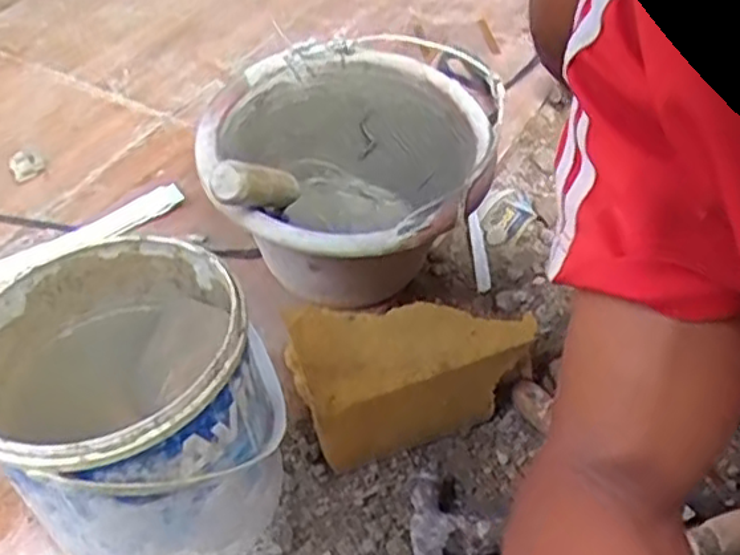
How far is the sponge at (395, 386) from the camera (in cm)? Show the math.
Edges: (284, 350), (534, 340)
True size ≈ 21.2 cm
Size in pixels = √((534 − 284)² + (350 − 340)²) = 250 px
Focal length ≈ 770 px
Depth = focal length × true size / size in pixels = 770 × 21.2 / 250 = 65.3 cm
